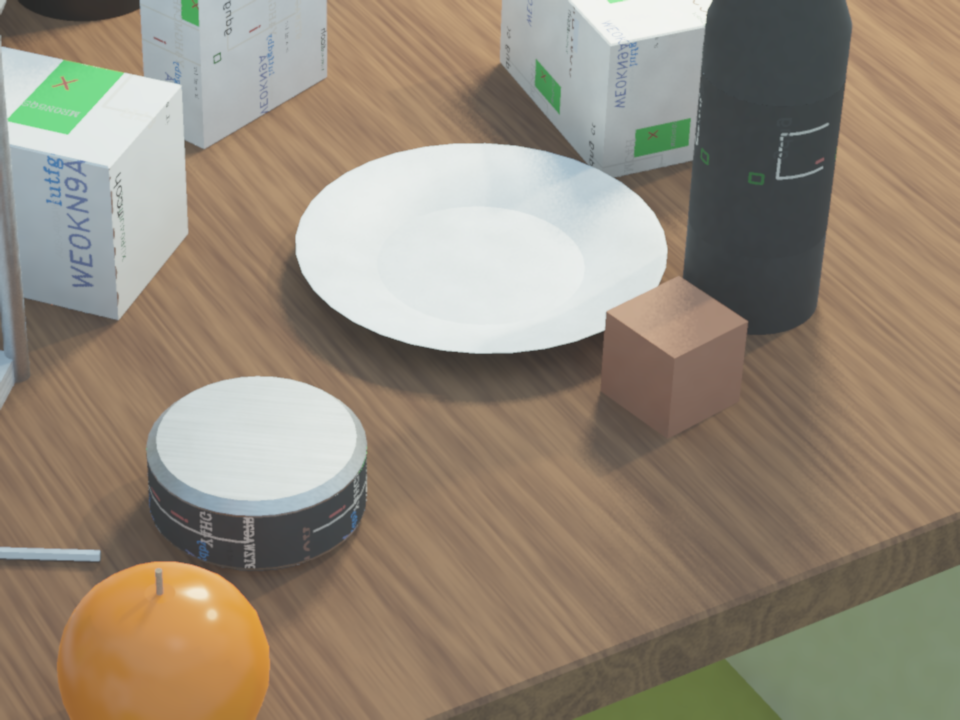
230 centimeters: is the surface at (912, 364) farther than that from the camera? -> no
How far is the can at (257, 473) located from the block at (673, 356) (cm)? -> 17.7 centimeters
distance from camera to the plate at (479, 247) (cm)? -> 120.4 centimeters
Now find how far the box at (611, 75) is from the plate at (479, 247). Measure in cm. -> 10.1 centimeters
